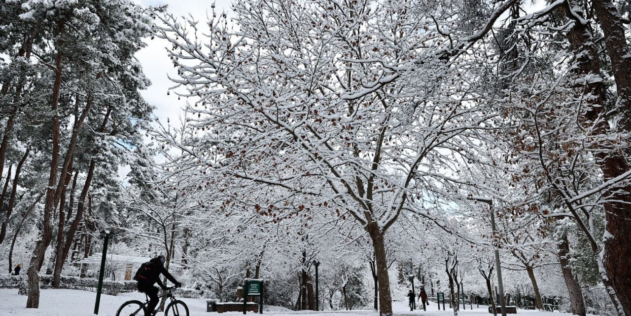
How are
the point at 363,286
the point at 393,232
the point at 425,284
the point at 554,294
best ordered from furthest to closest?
the point at 425,284
the point at 554,294
the point at 363,286
the point at 393,232

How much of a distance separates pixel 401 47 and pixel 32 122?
1571 cm

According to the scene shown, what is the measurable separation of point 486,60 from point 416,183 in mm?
4204

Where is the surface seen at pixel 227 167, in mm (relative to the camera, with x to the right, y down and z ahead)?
(-2013, 210, 7992)

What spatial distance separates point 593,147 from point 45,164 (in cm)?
2778

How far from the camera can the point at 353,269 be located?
29.3 m

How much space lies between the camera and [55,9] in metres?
13.3

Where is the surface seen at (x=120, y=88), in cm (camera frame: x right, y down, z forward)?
(-987, -350, 1755)

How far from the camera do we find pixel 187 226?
64.7 feet

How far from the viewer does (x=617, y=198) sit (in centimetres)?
684

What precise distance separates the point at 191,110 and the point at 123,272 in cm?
5012

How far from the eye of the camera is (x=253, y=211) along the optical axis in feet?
34.2

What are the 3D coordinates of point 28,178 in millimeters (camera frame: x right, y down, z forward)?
(-23408, 1708, 28312)

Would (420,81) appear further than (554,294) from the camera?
No

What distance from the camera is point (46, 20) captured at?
13.2 meters

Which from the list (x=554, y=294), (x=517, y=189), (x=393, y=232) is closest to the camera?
(x=517, y=189)

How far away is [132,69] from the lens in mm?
17875

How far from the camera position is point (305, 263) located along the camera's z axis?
21.0 metres

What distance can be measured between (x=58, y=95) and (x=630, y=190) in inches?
724

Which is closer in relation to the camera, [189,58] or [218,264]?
[189,58]

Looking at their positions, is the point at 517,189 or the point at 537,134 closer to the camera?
the point at 537,134

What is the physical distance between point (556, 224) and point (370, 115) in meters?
19.7

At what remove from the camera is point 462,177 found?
10.7 meters
